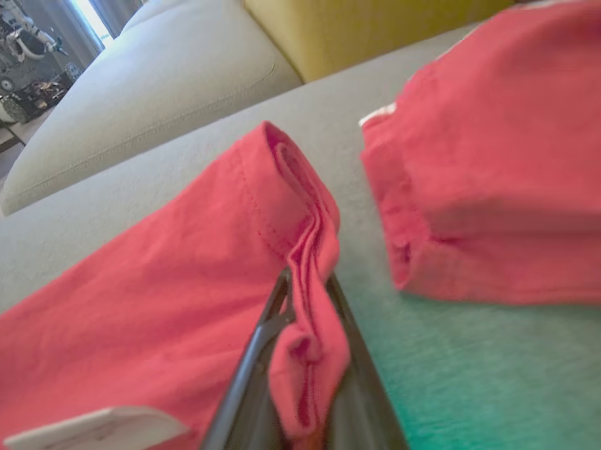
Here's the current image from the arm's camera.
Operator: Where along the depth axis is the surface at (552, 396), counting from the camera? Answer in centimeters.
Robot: Close to 8.5 centimeters.
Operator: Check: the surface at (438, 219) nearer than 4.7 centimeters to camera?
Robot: no
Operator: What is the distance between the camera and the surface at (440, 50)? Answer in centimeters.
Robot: About 28.2 centimeters.
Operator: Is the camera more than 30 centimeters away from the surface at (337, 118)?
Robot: no
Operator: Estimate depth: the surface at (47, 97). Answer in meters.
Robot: It's 2.636 meters away.
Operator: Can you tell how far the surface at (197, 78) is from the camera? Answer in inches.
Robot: The camera is 20.1 inches from the surface at (197, 78).
